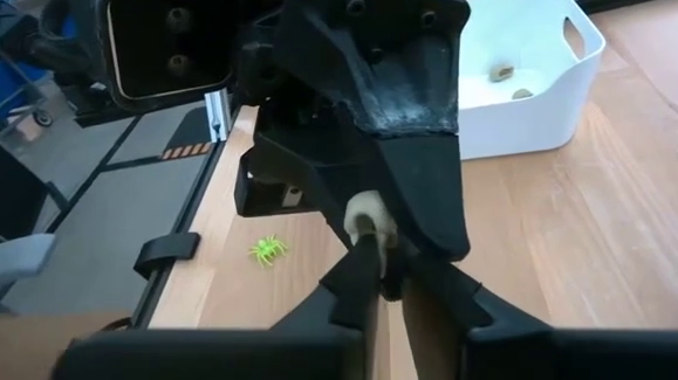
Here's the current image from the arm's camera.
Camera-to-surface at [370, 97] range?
About 0.11 m

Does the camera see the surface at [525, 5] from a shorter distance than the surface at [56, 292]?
Yes

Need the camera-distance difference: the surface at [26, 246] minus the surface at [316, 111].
About 0.51 m

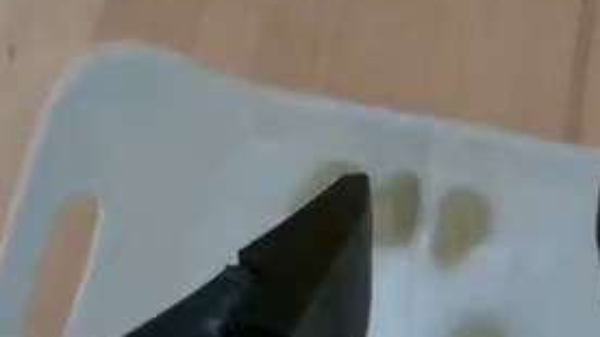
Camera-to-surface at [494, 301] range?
About 0.21 m

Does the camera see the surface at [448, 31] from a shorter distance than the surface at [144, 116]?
Yes

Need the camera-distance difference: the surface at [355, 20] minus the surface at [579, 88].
About 0.04 m

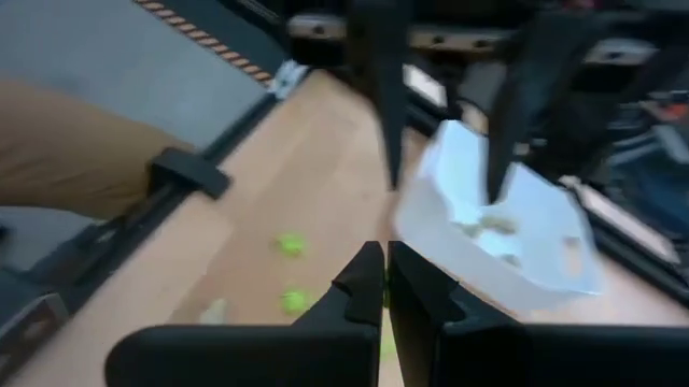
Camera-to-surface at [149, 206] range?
About 0.26 m

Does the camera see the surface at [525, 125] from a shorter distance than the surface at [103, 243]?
Yes

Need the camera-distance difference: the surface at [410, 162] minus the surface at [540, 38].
About 0.30 m

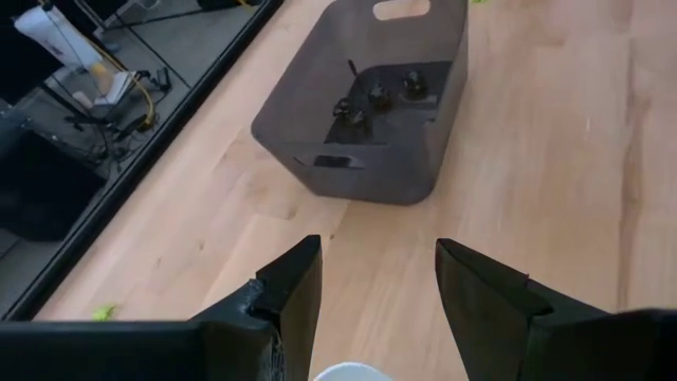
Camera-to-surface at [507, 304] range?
About 0.06 m

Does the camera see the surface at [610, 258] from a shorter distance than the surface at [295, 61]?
Yes

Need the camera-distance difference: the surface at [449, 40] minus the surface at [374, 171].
About 0.09 m

